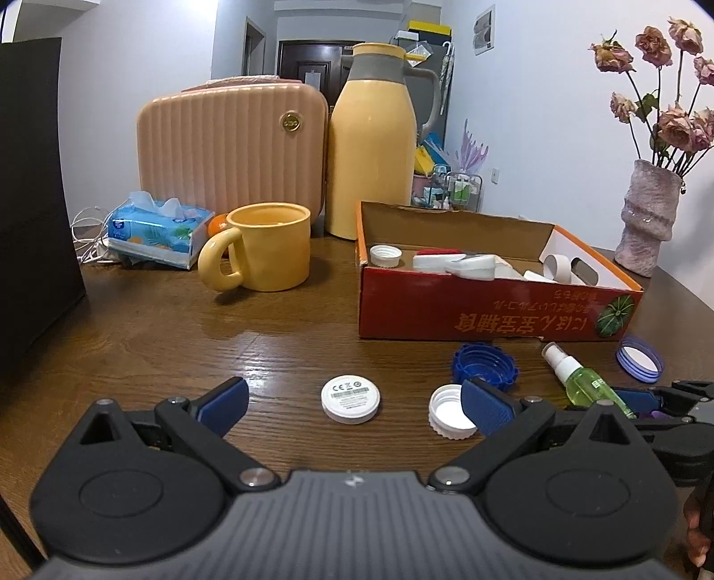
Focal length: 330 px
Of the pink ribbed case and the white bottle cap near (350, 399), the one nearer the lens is the white bottle cap.
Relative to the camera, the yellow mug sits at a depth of 13 in.
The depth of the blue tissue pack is 14 in.
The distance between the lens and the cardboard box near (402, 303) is 11 in.
